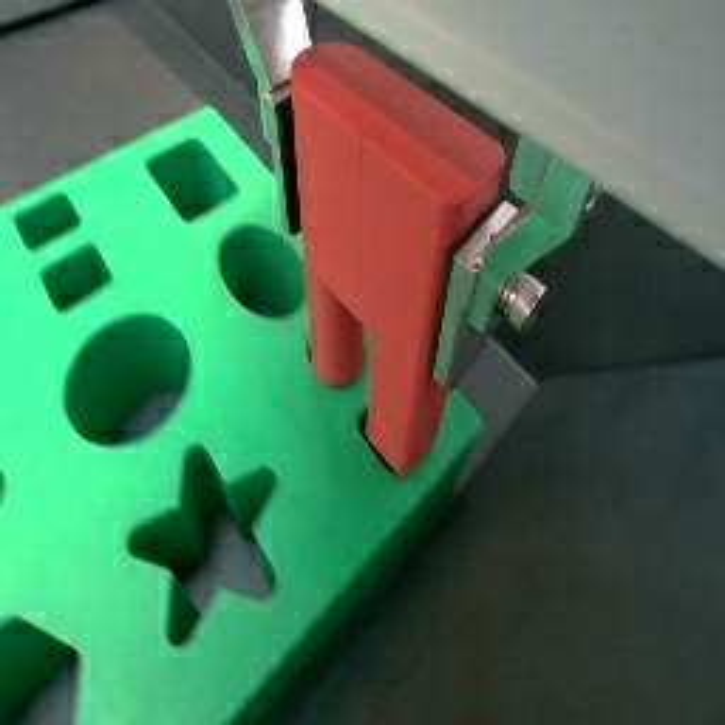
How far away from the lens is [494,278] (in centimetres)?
10.7

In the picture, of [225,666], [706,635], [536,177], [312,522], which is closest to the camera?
[536,177]

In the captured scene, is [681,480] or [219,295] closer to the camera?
[681,480]

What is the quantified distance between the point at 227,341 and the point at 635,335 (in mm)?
200

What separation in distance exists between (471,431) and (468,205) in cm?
10.6

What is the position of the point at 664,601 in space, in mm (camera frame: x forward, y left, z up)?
(129, -92, -53)

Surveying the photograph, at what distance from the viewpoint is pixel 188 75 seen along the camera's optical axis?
38.8 centimetres

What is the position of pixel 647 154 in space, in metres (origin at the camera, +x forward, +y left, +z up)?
(0.063, -0.042, 0.023)

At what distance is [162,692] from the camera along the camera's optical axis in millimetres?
141

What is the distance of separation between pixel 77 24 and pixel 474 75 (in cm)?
48.6

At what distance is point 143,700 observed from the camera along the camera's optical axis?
0.14 metres

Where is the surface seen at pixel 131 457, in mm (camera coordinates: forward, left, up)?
(176, 89, -29)

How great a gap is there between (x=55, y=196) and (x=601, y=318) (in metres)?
0.30

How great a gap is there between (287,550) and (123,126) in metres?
0.31

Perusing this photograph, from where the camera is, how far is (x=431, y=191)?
0.325ft

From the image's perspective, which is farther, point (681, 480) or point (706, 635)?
point (681, 480)

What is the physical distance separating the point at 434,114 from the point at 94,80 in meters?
0.38

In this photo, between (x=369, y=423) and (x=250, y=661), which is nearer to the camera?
(x=250, y=661)

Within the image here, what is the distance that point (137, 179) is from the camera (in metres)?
0.25

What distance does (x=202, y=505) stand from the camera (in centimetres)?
20.1

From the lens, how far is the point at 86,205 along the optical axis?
0.24 m

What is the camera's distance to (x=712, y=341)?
0.649 feet

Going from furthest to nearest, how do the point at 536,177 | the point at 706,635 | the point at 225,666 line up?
the point at 225,666 → the point at 706,635 → the point at 536,177
